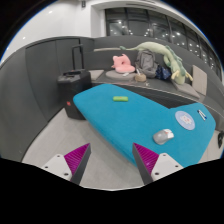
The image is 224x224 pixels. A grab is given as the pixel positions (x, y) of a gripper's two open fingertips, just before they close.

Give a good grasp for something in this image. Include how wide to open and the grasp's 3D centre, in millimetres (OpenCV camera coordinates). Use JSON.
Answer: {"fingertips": [[156, 131], [163, 144]], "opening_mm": 89, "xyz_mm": [241, 132, 378]}

